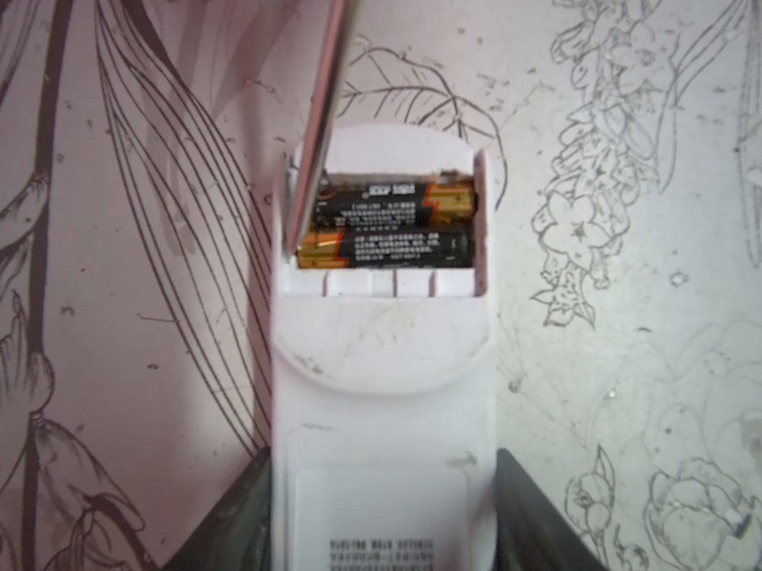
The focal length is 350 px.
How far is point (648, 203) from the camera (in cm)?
10.2
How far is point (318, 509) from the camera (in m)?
0.082
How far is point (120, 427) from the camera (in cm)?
10.1
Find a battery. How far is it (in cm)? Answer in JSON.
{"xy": [439, 246], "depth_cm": 8.7}
